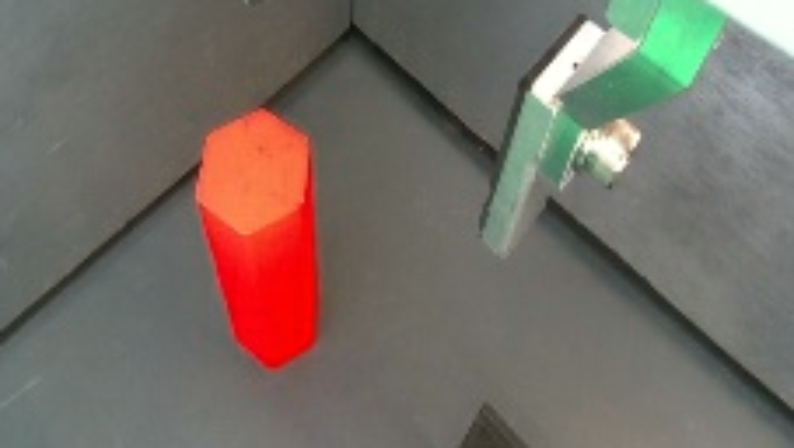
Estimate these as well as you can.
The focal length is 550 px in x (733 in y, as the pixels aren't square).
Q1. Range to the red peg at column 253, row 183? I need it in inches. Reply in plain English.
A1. The red peg at column 253, row 183 has a depth from the camera of 9.0 in.

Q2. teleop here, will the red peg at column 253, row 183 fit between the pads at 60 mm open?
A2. Yes

